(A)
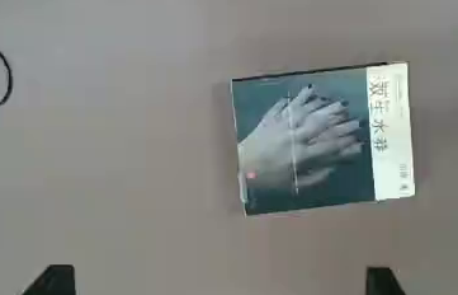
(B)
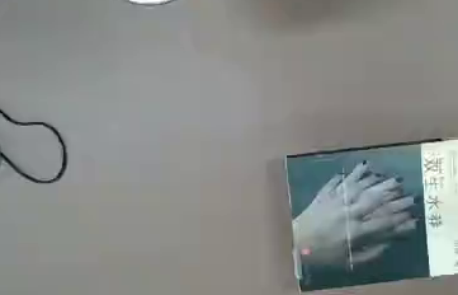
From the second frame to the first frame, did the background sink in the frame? no
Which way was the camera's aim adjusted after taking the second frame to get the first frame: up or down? down
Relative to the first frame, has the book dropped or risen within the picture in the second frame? dropped
